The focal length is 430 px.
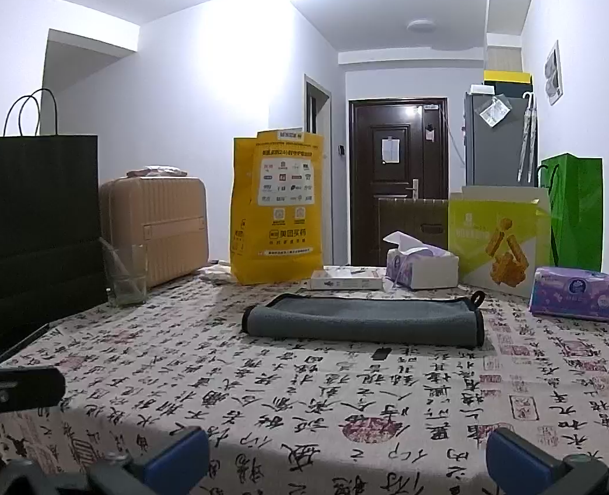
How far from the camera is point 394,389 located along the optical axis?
1.184 feet

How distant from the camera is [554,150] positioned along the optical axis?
7.830ft

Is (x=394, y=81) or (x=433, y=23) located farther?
(x=394, y=81)

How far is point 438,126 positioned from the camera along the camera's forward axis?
4859 millimetres

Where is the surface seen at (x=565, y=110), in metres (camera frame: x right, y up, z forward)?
(1.400, 0.835, 2.016)

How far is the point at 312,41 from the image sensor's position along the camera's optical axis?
405.5 centimetres

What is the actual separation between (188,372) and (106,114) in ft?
12.96

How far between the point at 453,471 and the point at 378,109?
17.278 feet

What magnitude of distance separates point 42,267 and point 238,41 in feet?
10.02

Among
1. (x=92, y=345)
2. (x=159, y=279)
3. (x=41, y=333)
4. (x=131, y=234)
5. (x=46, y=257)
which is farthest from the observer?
(x=159, y=279)

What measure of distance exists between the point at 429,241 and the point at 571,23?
4.756 feet

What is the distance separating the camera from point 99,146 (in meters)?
3.71

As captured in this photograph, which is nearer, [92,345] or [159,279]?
[92,345]

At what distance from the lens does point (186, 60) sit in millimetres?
3336

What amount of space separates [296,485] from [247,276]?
63.0cm

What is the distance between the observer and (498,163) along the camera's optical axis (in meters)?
3.12

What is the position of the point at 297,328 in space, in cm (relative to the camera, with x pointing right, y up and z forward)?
(-0.8, -9.6, 51.0)

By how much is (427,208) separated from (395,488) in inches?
53.79

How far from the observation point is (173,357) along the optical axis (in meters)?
0.46

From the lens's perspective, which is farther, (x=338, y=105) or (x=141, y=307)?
(x=338, y=105)

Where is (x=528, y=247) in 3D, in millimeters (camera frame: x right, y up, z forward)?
(381, 11, 676)

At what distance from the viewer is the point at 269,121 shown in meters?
3.24

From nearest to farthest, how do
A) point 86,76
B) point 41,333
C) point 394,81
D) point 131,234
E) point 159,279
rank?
point 41,333
point 131,234
point 159,279
point 86,76
point 394,81
